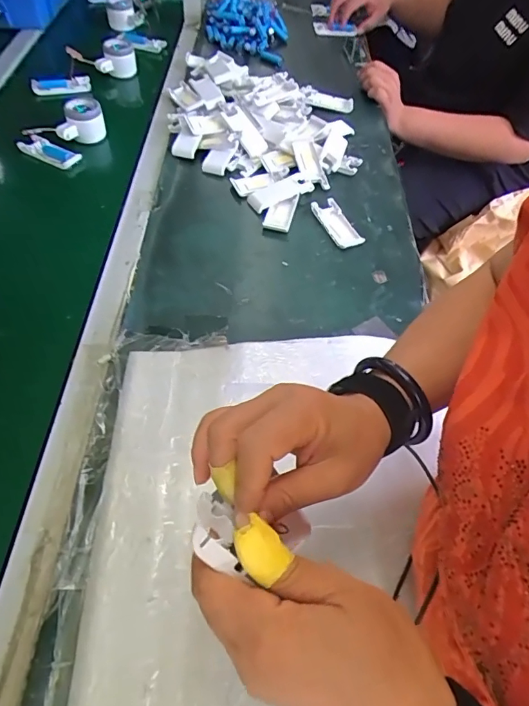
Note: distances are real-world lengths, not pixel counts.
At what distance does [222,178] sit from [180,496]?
1.740ft

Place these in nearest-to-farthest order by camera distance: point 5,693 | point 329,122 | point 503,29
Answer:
point 5,693 → point 329,122 → point 503,29

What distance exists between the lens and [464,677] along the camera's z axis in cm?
31.4

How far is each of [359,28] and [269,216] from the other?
0.750 meters

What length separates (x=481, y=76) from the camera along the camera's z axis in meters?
1.003

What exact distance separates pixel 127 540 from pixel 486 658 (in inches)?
12.06

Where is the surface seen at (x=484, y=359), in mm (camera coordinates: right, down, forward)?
(124, 4, 261)

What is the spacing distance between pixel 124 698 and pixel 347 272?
1.766 ft

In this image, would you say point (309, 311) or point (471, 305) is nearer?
point (471, 305)

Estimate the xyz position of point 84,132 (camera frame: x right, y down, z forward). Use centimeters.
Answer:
(-30.0, -36.7, 76.7)

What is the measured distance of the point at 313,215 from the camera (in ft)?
2.384

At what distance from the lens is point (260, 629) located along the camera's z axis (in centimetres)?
19.2

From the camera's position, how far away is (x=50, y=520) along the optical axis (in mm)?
428

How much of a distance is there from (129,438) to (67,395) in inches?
3.61

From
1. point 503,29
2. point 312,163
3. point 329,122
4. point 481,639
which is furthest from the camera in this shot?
point 503,29

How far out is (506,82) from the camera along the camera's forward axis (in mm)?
978

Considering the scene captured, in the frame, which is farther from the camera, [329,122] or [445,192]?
[445,192]

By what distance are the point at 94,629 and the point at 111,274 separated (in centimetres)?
39.9

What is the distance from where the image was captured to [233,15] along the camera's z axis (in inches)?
41.57

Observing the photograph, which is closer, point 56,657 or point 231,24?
point 56,657

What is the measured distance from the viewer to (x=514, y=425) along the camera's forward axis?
24.2 cm

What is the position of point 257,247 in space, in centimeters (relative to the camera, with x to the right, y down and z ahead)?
(-1.1, -15.3, 67.1)

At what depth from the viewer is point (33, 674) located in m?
0.361
